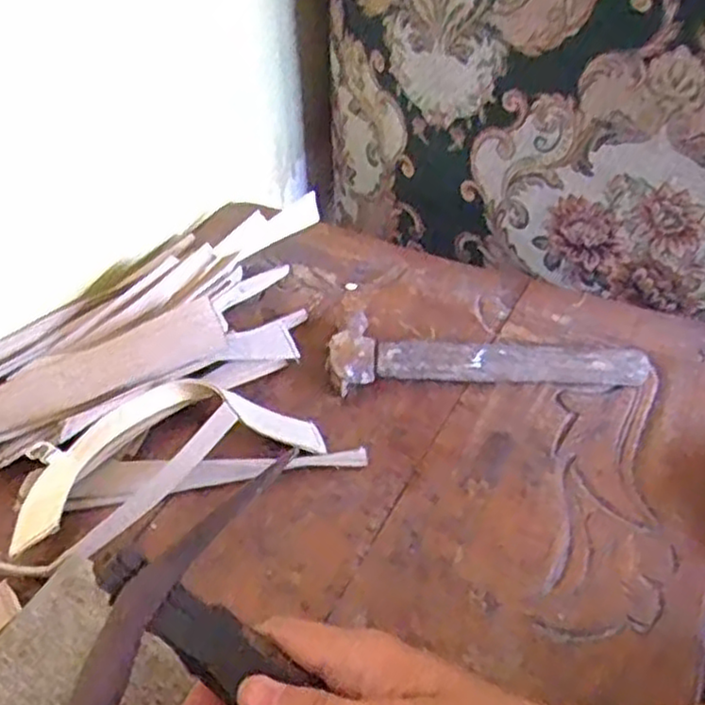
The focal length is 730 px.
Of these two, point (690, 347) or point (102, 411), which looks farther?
point (690, 347)

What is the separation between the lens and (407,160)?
646mm

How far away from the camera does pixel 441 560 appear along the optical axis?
1.294 feet

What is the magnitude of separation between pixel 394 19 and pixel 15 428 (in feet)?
1.355

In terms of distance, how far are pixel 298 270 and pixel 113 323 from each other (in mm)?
153

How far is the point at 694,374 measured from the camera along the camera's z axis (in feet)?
1.660

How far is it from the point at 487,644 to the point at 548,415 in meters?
0.165

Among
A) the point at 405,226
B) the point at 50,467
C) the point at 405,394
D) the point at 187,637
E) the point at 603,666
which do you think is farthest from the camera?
the point at 405,226

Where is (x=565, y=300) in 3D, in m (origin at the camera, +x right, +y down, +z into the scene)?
(0.165, -0.040, 0.569)

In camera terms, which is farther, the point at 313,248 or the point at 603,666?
the point at 313,248

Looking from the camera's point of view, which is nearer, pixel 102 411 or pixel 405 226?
pixel 102 411

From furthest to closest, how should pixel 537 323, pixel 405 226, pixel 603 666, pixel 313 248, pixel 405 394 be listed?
1. pixel 405 226
2. pixel 313 248
3. pixel 537 323
4. pixel 405 394
5. pixel 603 666

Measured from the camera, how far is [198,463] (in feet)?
1.414

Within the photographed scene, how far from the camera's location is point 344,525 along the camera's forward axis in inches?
16.21

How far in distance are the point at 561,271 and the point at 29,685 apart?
0.477 meters

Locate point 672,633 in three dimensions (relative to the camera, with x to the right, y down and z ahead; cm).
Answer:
(16.0, 14.1, 36.7)

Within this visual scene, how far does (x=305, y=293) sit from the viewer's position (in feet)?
1.883

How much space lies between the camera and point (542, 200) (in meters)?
0.585

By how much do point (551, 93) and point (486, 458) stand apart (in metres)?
0.273

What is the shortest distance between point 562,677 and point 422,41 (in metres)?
0.456

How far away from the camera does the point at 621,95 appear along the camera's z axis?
1.646 feet

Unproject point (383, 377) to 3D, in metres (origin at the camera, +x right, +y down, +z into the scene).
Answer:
(0.021, 0.017, 0.494)

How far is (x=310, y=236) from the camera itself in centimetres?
62.7
